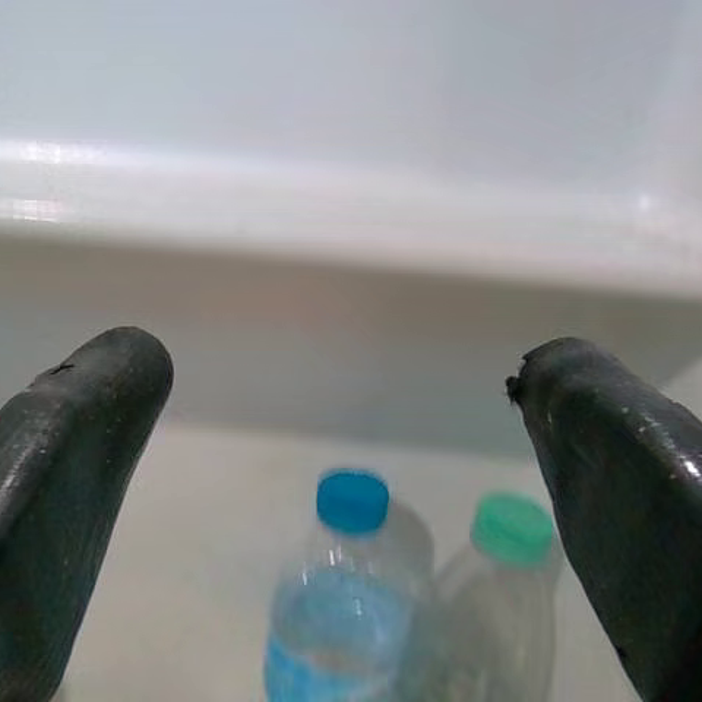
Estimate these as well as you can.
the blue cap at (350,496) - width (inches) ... 1
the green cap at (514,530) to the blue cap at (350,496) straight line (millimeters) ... 59
